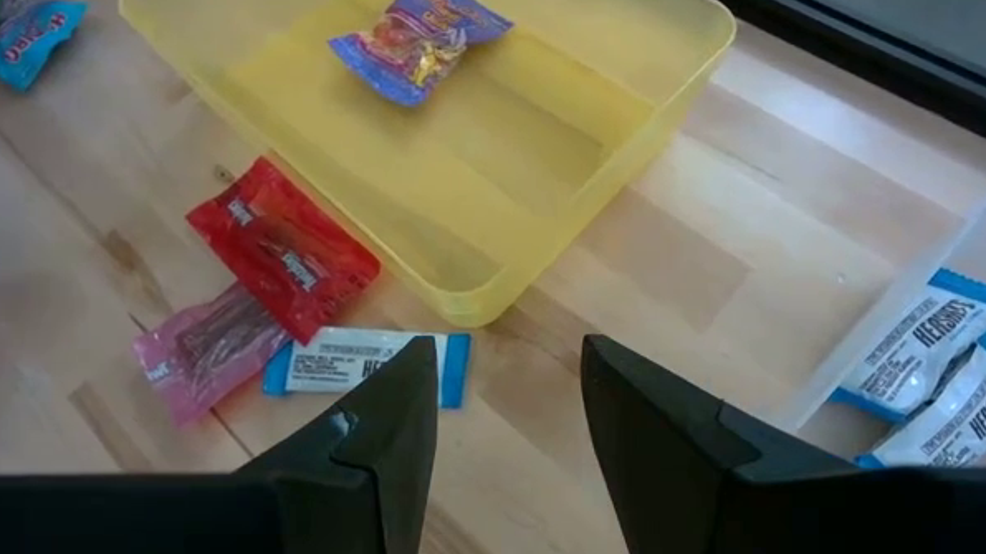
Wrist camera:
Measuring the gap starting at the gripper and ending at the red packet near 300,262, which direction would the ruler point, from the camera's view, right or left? left
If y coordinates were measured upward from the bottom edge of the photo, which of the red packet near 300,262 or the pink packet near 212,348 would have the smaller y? the pink packet
